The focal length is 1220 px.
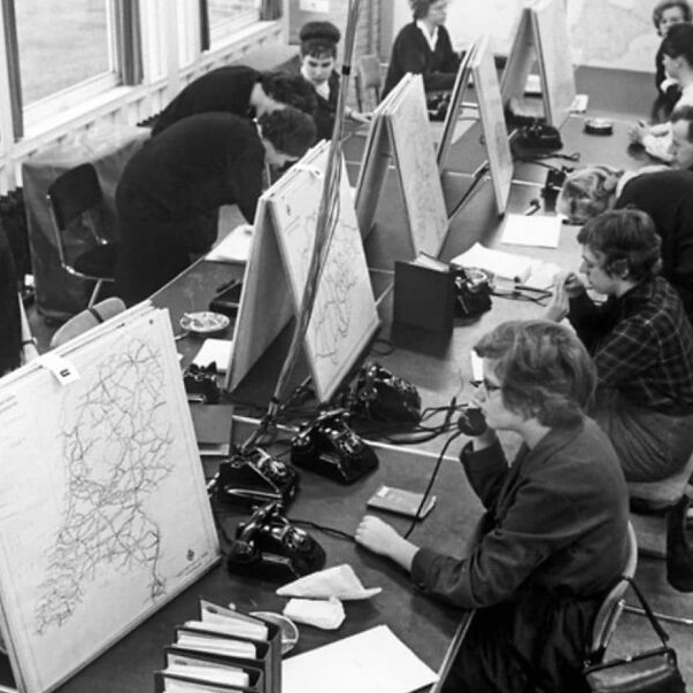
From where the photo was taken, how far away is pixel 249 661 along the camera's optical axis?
204 cm

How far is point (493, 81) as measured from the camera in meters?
5.22

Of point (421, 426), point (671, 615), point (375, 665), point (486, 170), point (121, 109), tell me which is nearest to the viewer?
point (375, 665)

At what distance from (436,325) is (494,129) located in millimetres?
1552

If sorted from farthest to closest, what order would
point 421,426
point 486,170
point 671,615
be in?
point 486,170 → point 671,615 → point 421,426

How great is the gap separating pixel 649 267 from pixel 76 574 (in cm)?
207

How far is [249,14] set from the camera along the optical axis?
9078 mm

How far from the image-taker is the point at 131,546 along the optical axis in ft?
7.79

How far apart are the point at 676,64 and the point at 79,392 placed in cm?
482

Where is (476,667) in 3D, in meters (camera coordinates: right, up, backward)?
(0.29, -0.71, -2.70)

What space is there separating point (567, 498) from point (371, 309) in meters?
1.38

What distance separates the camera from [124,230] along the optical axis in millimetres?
4604

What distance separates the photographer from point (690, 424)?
148 inches

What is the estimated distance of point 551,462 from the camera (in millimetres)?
2550

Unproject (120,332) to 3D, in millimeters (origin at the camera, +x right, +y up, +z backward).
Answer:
(-436, 27, -2344)

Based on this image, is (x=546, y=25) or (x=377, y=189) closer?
(x=377, y=189)

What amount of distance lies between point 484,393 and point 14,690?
116 centimetres

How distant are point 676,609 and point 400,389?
4.32 ft

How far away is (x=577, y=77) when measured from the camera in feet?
32.5

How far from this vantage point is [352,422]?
3266 millimetres

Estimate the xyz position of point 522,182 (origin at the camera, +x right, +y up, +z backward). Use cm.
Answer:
(79, 74, -551)

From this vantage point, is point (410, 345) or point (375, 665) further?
point (410, 345)

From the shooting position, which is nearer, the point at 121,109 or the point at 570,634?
the point at 570,634
